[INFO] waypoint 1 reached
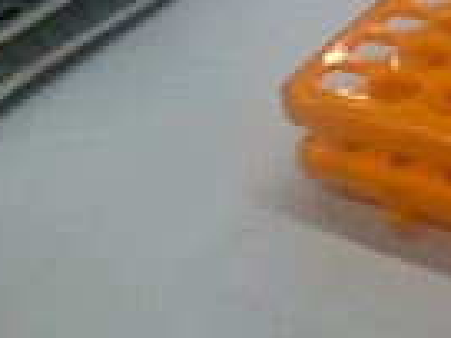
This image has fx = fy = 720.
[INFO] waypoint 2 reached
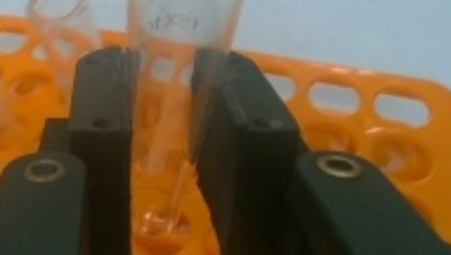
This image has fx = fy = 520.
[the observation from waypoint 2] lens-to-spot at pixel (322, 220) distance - 70 millimeters
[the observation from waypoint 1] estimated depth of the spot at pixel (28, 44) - 414 millimeters
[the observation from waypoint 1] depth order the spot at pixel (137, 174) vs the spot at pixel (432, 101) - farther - the spot at pixel (137, 174)
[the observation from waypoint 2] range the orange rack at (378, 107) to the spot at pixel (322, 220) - 142 millimeters
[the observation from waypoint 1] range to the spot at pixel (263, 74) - 382 millimeters
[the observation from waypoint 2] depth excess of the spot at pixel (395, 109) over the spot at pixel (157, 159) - 113 millimeters
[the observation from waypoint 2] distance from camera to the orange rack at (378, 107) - 204 millimeters
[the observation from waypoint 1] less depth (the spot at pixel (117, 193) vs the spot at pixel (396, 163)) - the spot at pixel (396, 163)
